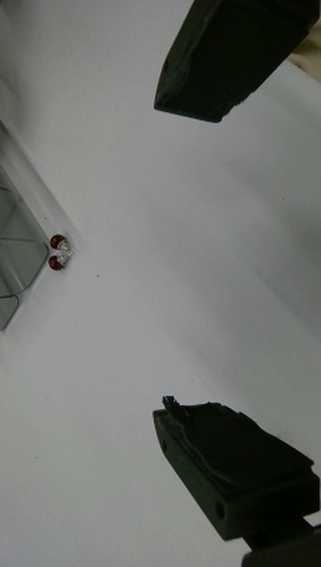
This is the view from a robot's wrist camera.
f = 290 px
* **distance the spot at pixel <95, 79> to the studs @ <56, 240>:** 4.3 in
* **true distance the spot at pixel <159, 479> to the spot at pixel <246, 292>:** 5.2 in
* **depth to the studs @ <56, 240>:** 8.2 in
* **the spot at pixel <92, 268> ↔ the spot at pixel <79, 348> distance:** 2.4 in
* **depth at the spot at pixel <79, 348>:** 8.4 in
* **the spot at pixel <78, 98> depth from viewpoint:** 7.9 in
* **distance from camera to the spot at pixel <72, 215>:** 8.3 in
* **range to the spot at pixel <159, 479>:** 7.1 in
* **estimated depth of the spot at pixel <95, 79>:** 7.5 in
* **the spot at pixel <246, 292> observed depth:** 5.7 in
